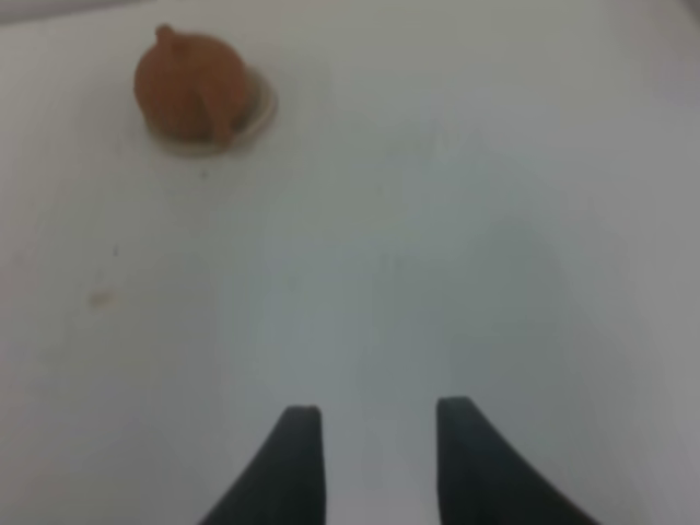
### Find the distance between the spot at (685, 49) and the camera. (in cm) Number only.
48.9

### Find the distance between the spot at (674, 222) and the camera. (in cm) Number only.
39.4

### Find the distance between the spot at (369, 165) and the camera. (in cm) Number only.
45.2

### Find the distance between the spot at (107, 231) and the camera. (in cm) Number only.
43.7

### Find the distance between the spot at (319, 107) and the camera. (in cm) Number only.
49.2

